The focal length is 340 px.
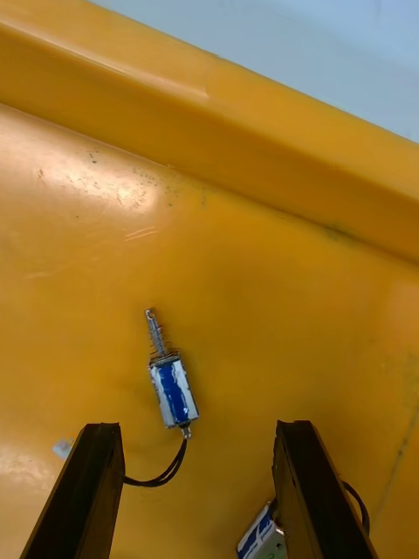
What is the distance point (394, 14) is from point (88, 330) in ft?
0.688

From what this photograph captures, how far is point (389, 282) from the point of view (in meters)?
0.171

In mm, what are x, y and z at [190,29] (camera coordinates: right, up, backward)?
(-5, 110, -154)

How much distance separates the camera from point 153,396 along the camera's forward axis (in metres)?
0.163

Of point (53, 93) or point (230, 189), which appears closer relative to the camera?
point (53, 93)

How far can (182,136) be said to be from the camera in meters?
0.117

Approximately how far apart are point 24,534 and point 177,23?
24.9 cm

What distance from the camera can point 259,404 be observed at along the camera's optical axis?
0.169 metres

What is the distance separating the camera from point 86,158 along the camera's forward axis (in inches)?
6.00

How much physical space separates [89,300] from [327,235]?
0.383 ft

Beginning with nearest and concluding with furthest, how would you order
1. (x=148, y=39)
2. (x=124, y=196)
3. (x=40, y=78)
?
1. (x=148, y=39)
2. (x=40, y=78)
3. (x=124, y=196)

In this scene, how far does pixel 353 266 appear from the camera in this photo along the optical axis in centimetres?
16.8

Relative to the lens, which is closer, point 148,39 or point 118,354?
point 148,39

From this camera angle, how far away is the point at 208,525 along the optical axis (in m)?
0.171

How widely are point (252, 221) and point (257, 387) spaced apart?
8.1 centimetres

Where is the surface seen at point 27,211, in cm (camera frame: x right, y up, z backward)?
(-7.7, 2.6, -15.2)

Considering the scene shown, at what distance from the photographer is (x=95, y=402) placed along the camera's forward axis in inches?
6.33

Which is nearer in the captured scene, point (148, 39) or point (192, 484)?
point (148, 39)

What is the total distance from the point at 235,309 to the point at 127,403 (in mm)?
68

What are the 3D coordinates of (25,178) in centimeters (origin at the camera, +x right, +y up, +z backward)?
(-7.8, 4.1, -15.1)

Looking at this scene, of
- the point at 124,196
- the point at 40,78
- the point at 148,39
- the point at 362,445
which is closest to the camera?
the point at 148,39

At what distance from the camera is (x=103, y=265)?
6.17 inches

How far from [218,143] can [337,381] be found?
13.0 cm
